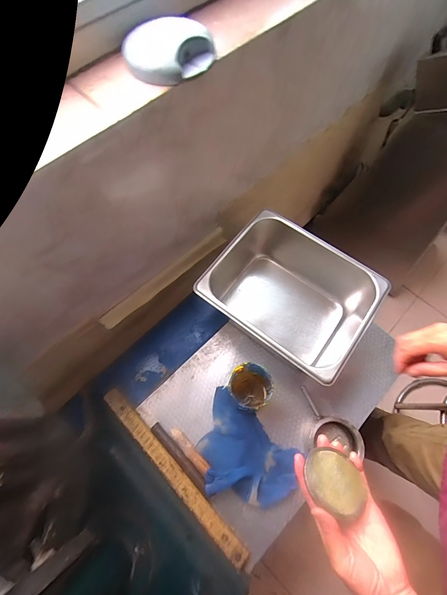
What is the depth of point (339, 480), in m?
0.370
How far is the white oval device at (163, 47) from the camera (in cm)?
36.4
